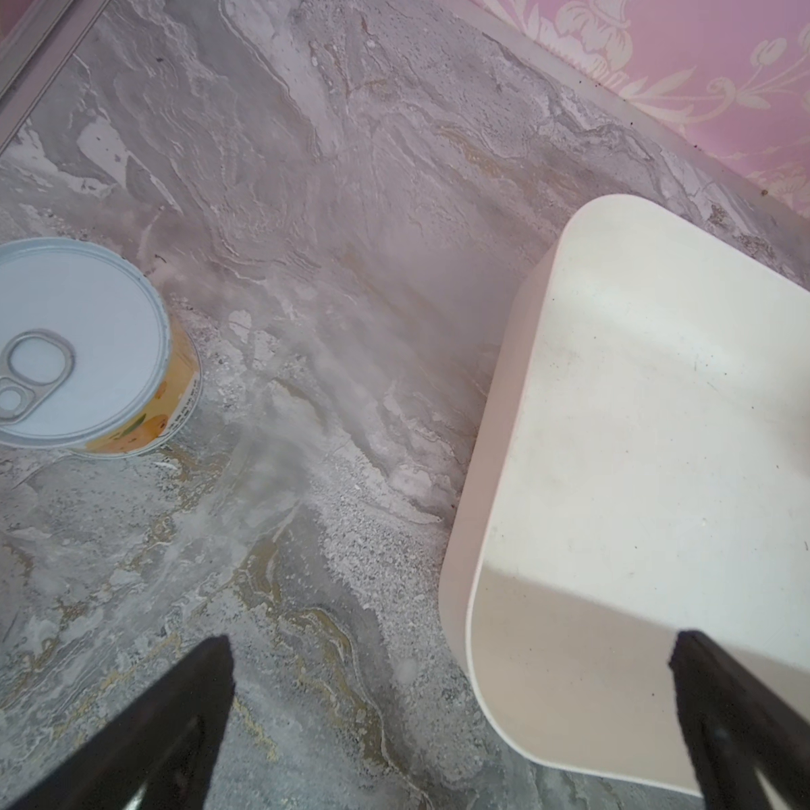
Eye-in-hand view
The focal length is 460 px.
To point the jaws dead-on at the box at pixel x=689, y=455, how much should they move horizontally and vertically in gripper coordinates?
Right: 16.2 centimetres, down: 8.7 centimetres

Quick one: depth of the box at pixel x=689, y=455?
31.5 centimetres

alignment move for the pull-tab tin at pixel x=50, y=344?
Left: 15.0 centimetres, up: 2.9 centimetres

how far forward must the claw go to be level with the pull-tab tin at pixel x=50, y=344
9.6 centimetres

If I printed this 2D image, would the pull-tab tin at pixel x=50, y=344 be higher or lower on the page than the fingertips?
Higher

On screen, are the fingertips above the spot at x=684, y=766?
Yes

